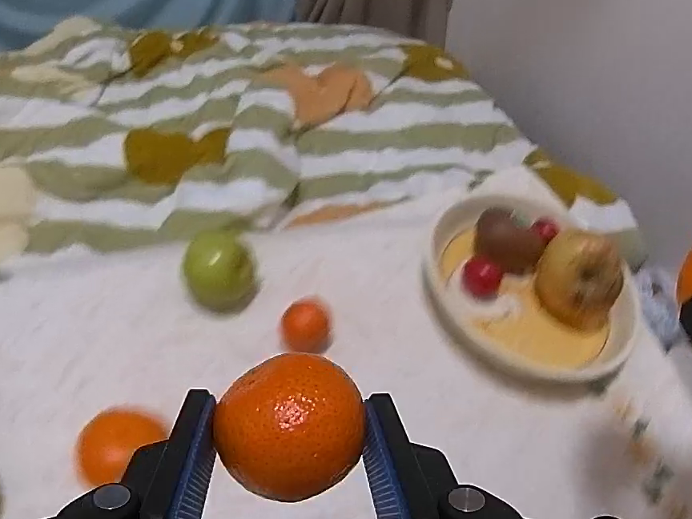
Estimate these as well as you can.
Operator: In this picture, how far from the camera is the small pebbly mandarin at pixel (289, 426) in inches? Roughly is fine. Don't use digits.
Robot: Four inches.
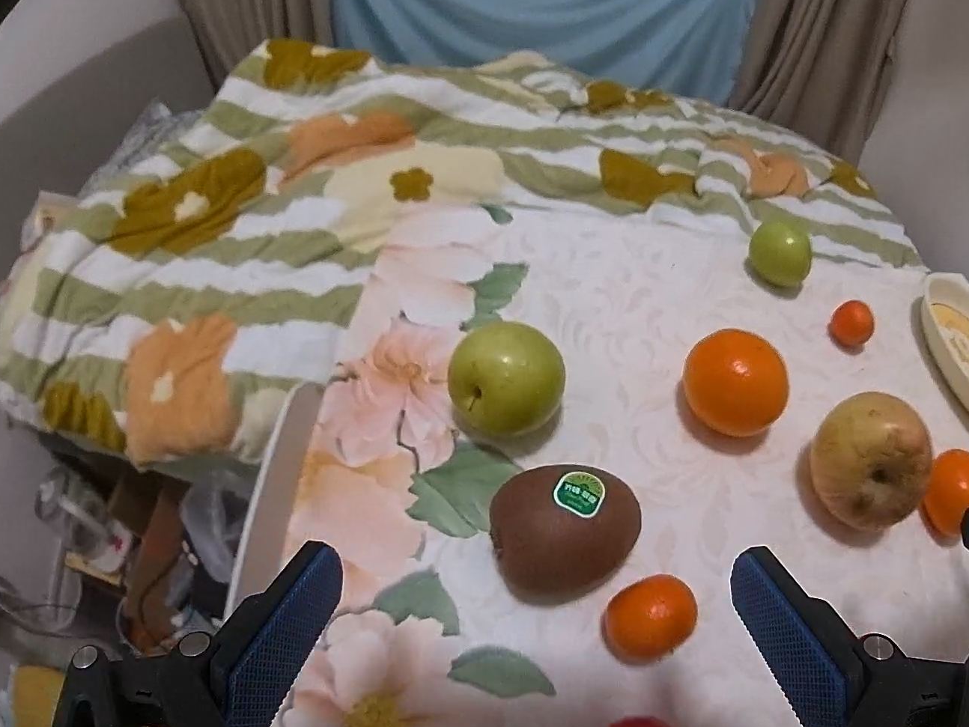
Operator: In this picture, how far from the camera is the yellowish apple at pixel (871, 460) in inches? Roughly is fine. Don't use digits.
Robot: Seven inches.
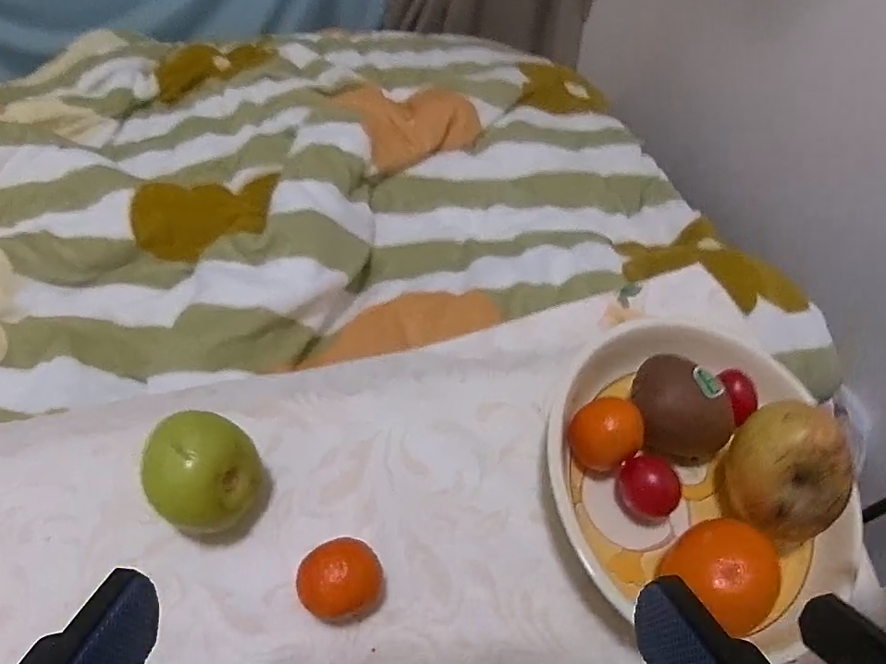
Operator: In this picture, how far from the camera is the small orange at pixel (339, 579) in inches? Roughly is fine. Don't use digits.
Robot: Eight inches.
